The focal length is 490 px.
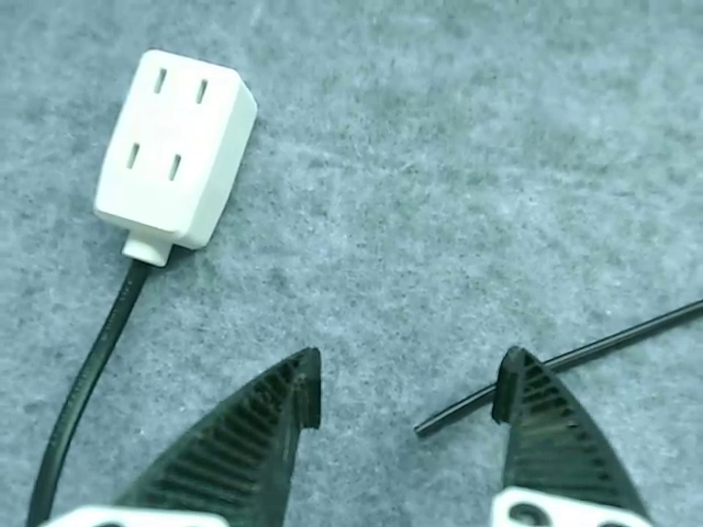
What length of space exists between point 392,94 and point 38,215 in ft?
0.35

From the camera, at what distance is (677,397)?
12.7cm

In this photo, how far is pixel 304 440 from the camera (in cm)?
13.0

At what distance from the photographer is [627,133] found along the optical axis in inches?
5.44

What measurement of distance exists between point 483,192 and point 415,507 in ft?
0.28

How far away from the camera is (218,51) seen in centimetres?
14.9

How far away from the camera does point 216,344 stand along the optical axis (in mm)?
136

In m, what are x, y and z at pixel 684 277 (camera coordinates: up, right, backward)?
(-0.004, 0.085, -0.132)

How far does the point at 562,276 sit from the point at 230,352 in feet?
0.30

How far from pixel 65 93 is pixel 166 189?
0.05 m

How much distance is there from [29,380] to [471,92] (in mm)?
147

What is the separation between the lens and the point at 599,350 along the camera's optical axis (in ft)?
0.42

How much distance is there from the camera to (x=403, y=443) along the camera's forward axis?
12.9cm

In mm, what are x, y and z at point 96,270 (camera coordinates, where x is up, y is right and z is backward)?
(-2, -76, -141)

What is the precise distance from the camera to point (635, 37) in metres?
0.14

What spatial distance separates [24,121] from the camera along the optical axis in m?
0.15

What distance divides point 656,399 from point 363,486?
0.08 meters

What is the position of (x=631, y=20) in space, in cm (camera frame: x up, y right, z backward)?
(7.0, 7.7, -14.3)
